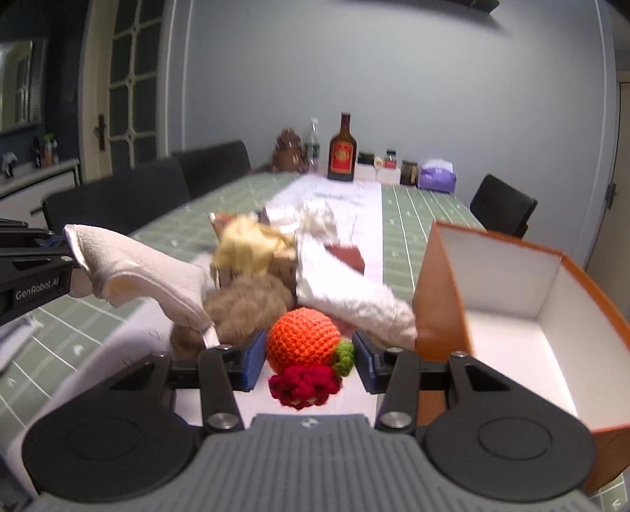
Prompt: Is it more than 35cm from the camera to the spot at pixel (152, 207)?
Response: Yes.

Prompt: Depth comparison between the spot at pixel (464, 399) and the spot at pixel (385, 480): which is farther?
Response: The spot at pixel (464, 399).

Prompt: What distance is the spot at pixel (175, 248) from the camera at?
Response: About 48.4cm.

